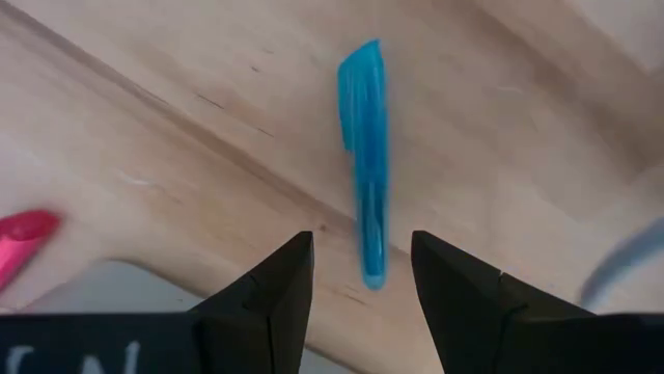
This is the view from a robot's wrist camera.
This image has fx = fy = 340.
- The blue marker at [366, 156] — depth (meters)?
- ~0.111 m
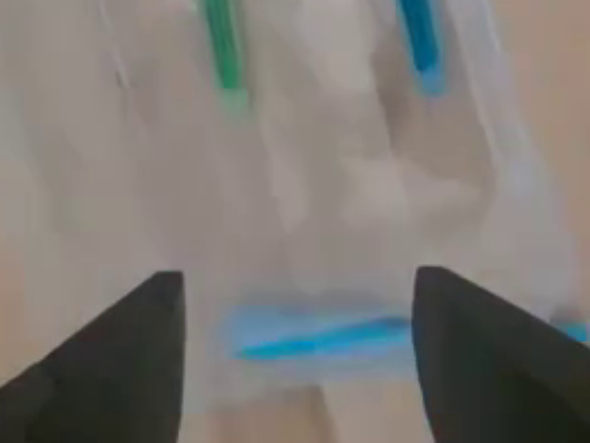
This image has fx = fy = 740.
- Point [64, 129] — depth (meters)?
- ~0.274 m
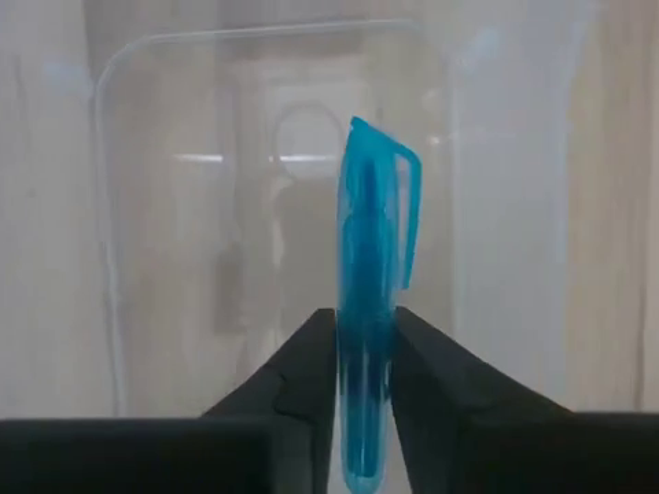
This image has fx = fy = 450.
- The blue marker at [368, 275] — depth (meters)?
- ~0.095 m
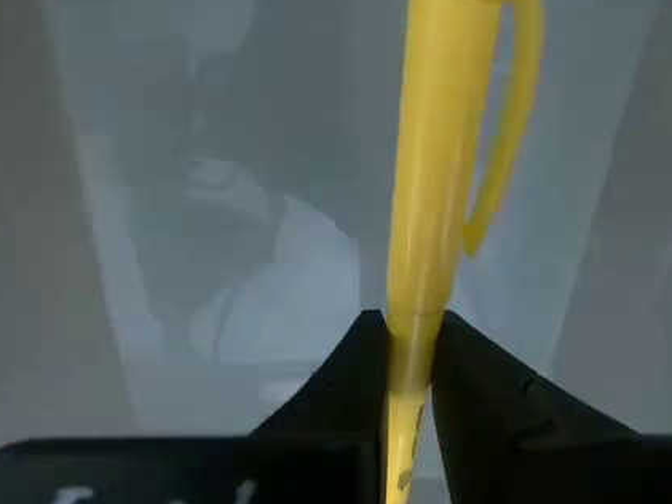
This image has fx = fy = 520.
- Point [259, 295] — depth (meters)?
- ~0.140 m
